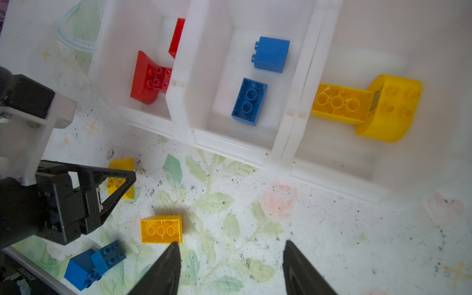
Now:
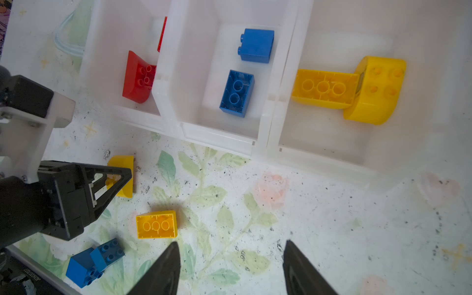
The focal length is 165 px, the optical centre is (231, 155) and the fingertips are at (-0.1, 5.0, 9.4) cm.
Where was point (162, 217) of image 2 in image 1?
[167, 222]
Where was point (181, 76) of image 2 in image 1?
[196, 82]
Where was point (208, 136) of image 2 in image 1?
[220, 144]
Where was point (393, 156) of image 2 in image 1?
[406, 176]
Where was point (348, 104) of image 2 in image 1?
[361, 120]
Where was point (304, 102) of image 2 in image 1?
[317, 115]
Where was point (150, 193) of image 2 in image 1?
[154, 197]
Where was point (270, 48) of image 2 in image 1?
[284, 58]
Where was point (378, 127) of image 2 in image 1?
[389, 145]
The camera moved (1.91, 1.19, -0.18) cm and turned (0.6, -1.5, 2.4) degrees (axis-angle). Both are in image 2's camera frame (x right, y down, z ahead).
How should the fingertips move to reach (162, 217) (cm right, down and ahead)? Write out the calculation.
Same point in image 1: (167, 222)
Lens distortion: small
Without the rotation = (167, 222) rotated by (-0.6, 1.5, -2.4) degrees = (175, 226)
Parallax in x = 175 - 162 = 13 px
Pixels from centre = 175 - 231 = -56 px
Depth = (focal length × move right - pixels from centre × move ahead) / parallax = (165 × 1.91 - (-56) × (-0.18)) / 13 = (315.15 - 10.08) / 13 = 305.07 / 13 = 23.5 cm
Right of the camera ≈ -9.9 cm
Down from the camera ≈ 8.2 cm
Offset = (right, down, depth) - fingertips = (-9.9, 8.2, 23.5) - (-0.1, 5.0, 9.4) = (-9.8, 3.2, 14.1) cm
Would closing now pinch that exact spot? no
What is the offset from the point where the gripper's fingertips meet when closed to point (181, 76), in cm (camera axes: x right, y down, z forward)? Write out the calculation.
Same point in image 1: (196, 82)
Lens distortion: small
Without the rotation = (196, 82) rotated by (-0.6, 1.5, -2.4) degrees = (198, 86)
Parallax in x = 198 - 181 = 17 px
Pixels from centre = 198 - 231 = -33 px
Depth = (focal length × move right - pixels from centre × move ahead) / parallax = (165 × 1.91 - (-33) × (-0.18)) / 17 = (315.15 - 5.94) / 17 = 309.21 / 17 = 18.2 cm
Right of the camera ≈ -5.6 cm
Down from the camera ≈ -8.2 cm
Offset = (right, down, depth) - fingertips = (-5.6, -8.2, 18.2) - (-0.1, 5.0, 9.4) = (-5.5, -13.2, 8.8) cm
Would closing now pinch that exact spot? no
